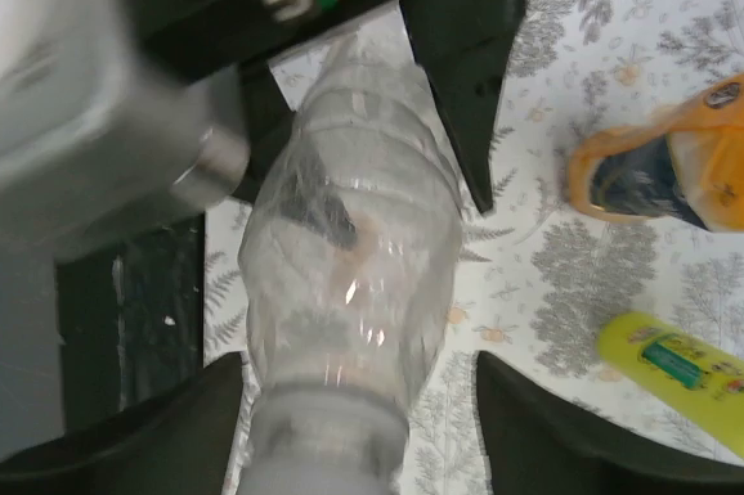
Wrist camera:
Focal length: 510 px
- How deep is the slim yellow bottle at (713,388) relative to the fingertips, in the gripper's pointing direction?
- Approx. 0.047 m.
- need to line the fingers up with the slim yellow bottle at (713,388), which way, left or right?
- Right.
